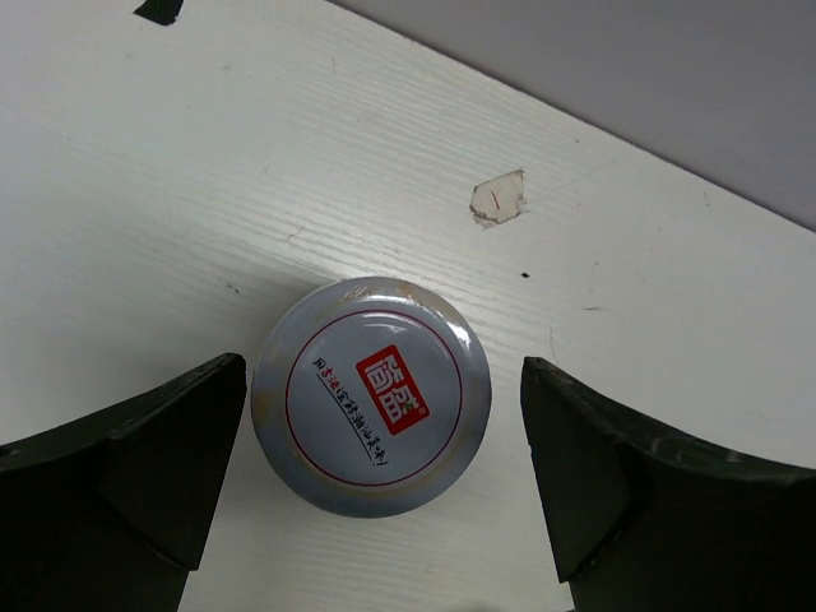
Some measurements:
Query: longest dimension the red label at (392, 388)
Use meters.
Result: ~0.020 meters
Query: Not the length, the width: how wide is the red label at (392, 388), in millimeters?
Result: ~11 millimeters
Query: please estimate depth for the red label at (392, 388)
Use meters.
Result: ~0.123 meters
